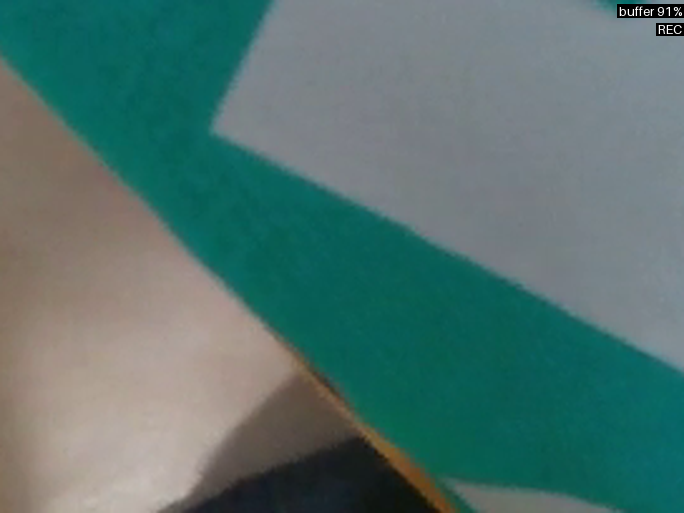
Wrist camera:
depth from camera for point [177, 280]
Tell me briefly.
Point [177, 280] appears at a camera distance of 8.7 centimetres.
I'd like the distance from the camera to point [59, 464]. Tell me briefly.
The depth of point [59, 464] is 9.0 centimetres.
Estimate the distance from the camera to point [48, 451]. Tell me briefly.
Point [48, 451] appears at a camera distance of 9.0 centimetres.
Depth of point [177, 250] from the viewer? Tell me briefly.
In camera coordinates, point [177, 250] has a depth of 8.6 centimetres.
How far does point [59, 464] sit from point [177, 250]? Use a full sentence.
Taking depth into account, point [177, 250] and point [59, 464] are 2.4 centimetres apart.
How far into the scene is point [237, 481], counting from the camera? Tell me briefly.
From the lens, point [237, 481] is about 9.5 centimetres away.
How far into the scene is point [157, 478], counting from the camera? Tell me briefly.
Judging by eye, point [157, 478] is 9.3 centimetres from the camera.
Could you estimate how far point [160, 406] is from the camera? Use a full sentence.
From the viewpoint of this photo, point [160, 406] is 9.1 centimetres away.
